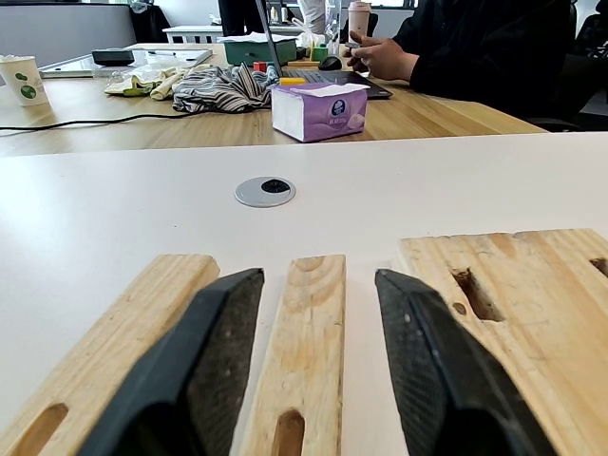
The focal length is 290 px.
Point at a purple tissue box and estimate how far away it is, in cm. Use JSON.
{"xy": [309, 111], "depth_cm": 42.3}
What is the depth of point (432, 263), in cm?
17.2
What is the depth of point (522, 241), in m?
0.188
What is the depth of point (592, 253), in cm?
18.0
